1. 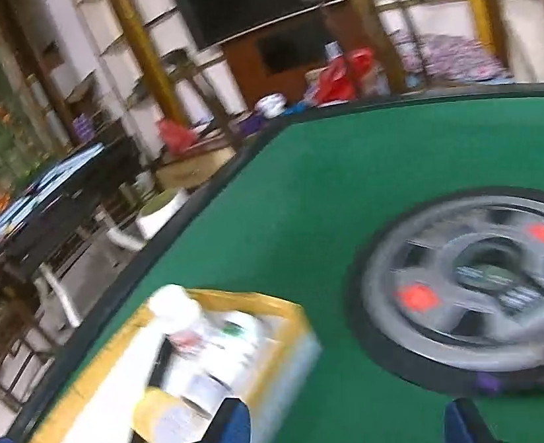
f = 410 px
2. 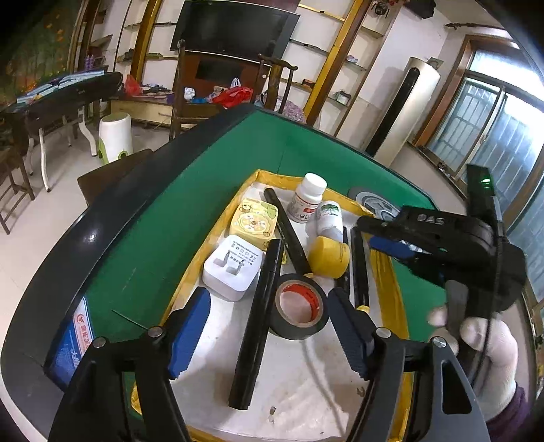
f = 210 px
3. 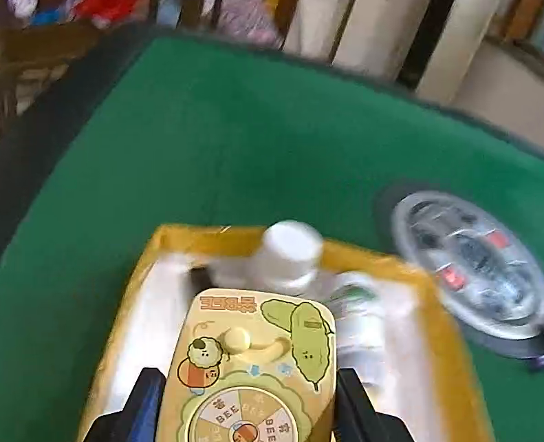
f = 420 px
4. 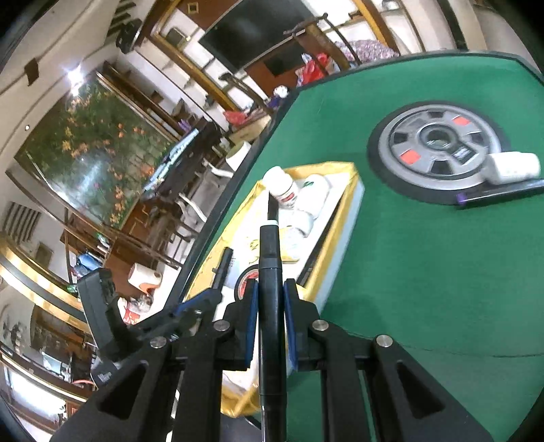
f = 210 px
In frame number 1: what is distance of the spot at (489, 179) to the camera I'd say 37.5 centimeters.
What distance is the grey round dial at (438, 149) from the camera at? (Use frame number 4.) Approximately 19.2 centimeters.
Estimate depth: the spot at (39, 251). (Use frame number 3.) The depth is 24.3 centimeters.
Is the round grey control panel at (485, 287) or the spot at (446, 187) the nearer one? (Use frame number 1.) The round grey control panel at (485, 287) is closest.
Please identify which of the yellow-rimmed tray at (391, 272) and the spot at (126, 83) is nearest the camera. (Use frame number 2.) The nearer one is the yellow-rimmed tray at (391, 272).
